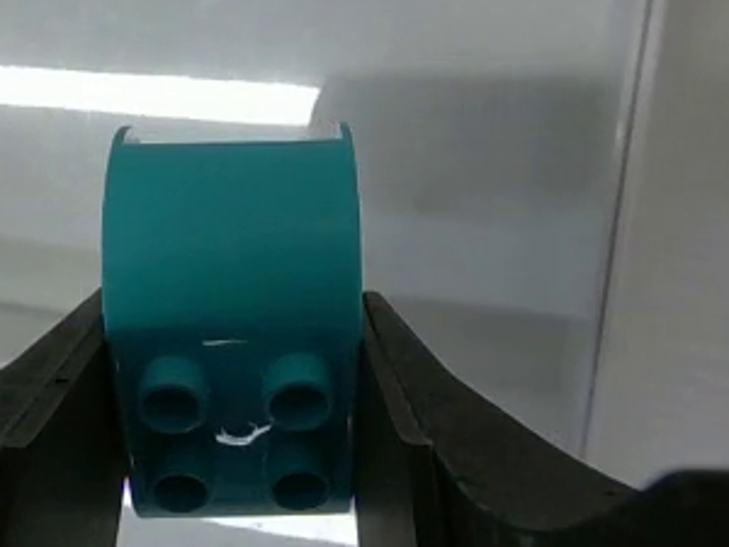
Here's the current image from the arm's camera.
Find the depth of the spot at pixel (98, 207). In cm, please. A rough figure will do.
Depth: 22cm.
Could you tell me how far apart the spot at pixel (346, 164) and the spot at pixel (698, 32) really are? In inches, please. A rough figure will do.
4in or so.
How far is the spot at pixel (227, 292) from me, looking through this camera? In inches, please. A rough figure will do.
I'd say 4in.
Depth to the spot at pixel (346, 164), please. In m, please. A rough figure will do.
The spot at pixel (346, 164) sits about 0.12m away.
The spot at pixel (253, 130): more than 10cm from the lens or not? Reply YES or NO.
YES
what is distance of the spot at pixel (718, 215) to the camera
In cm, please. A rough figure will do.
20cm from the camera.
